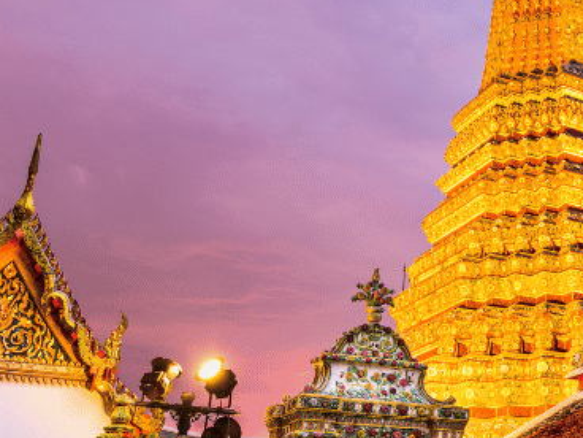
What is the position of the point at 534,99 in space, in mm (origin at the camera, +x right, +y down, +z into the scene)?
(6345, -3133, 22884)

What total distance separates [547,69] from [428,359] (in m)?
8.42

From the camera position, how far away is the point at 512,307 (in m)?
20.6

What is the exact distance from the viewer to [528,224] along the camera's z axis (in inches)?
844

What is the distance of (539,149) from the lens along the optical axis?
22.3 meters

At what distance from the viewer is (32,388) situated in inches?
488

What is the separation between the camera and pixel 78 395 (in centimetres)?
1252

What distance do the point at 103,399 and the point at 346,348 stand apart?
3.55 m

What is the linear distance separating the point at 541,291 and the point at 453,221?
4469mm

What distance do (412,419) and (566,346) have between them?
10112 mm

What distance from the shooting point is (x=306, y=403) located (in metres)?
9.96

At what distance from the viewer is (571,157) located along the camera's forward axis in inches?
859

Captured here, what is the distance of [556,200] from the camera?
69.8 ft

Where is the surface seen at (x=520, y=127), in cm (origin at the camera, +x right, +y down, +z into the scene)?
(592, -236, 2275)

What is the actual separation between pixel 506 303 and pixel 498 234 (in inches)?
74.7

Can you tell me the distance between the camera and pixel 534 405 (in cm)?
1863

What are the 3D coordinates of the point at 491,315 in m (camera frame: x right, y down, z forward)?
(4.69, 2.26, 20.76)
